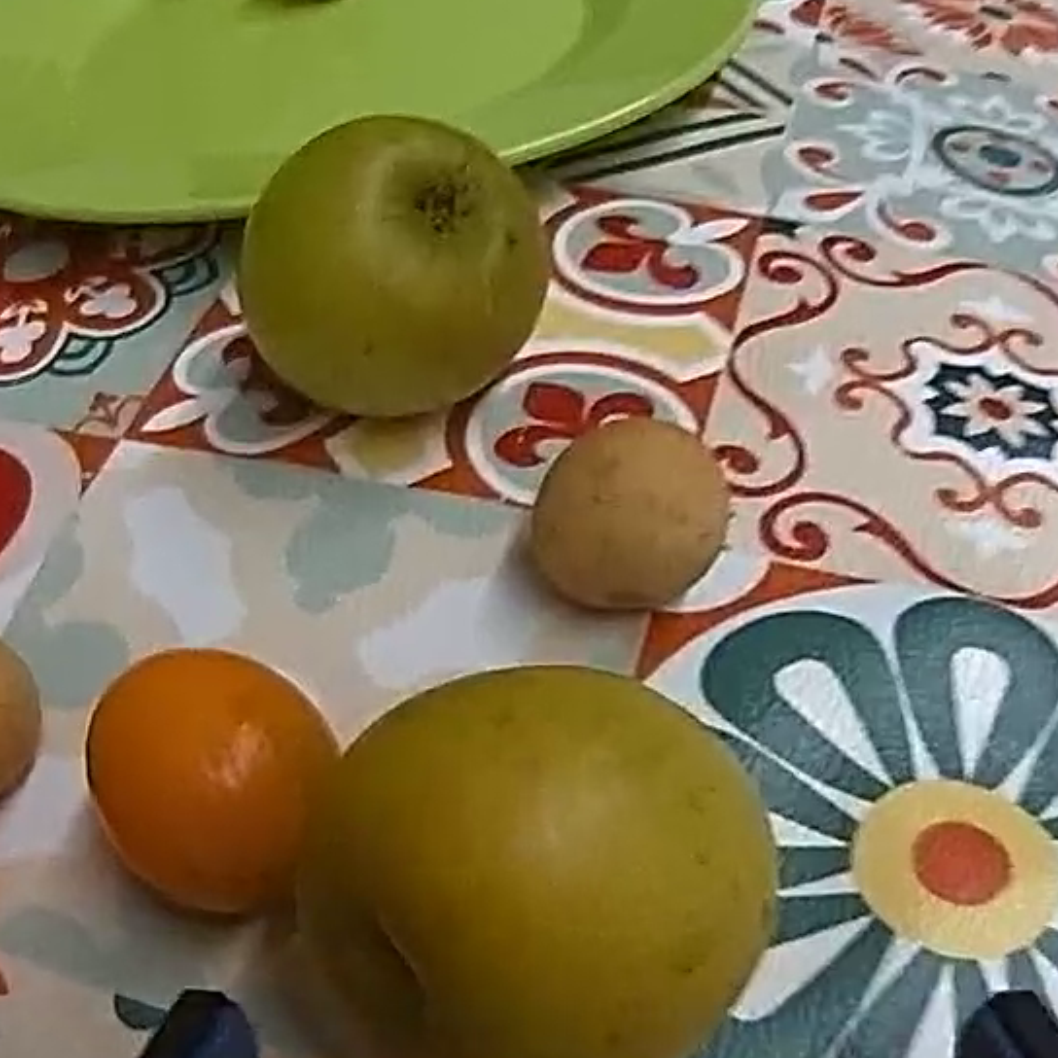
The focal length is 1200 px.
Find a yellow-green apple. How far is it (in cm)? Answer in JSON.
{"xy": [543, 889], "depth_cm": 10.6}
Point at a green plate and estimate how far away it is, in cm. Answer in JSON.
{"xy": [125, 121], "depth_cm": 24.8}
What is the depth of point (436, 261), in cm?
16.7
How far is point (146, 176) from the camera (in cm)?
22.0
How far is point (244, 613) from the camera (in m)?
0.176
